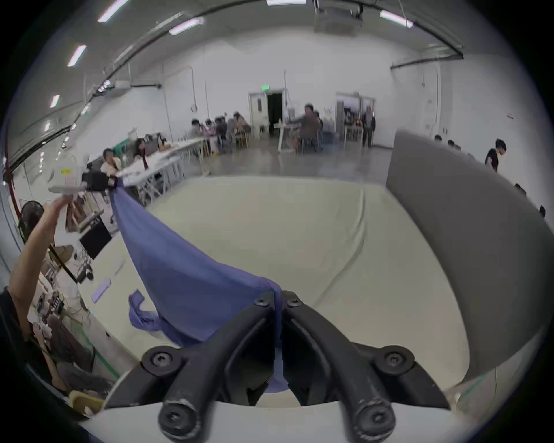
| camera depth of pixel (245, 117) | 597 centimeters. |
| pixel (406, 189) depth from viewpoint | 88 centimeters. |
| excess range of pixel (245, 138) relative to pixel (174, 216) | 401 centimeters. |
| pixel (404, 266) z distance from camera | 55 centimeters. |
